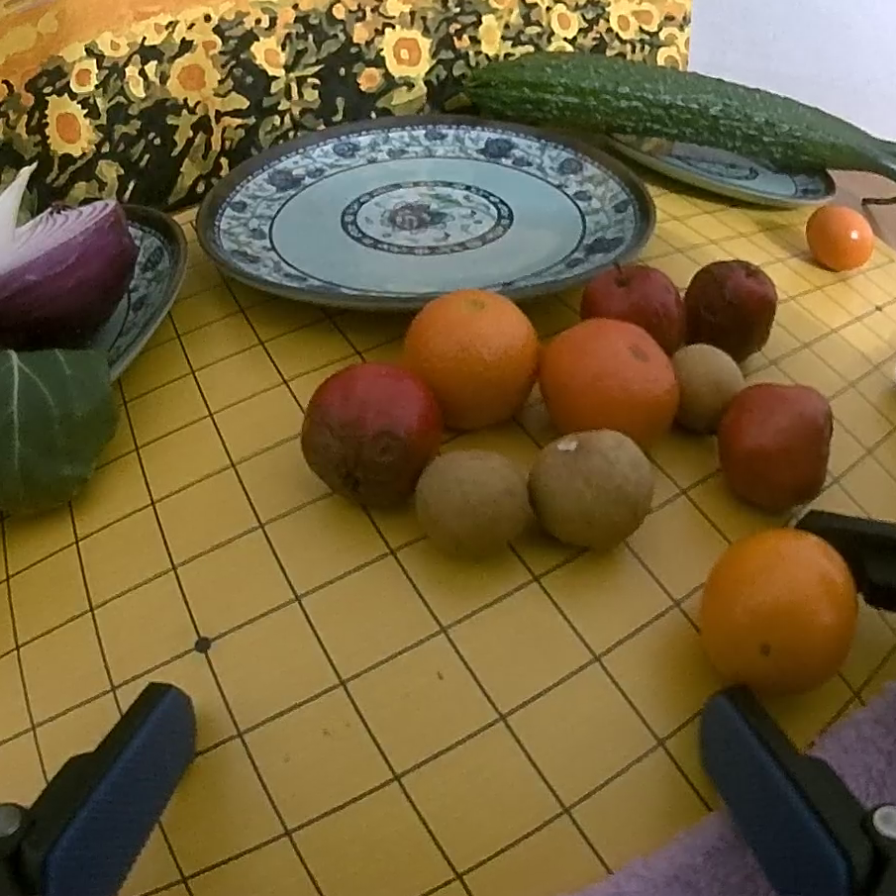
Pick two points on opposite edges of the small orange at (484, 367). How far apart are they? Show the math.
True size ≈ 3.4 cm
Endpoints: (436, 299), (516, 412)
Size in pixels = √((516 - 436)² + (412 - 299)²) = 138 px
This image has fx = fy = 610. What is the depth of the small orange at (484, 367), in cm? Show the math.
Depth = focal length × true size / size in pixels = 610 × 3.4 / 138 = 15.0 cm
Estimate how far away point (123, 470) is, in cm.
15.1
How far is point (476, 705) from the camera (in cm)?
11.5
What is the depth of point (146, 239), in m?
0.20
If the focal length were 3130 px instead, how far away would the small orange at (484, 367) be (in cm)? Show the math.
Depth = focal length × true size / size in pixels = 3130 × 3.4 / 138 = 77.1 cm
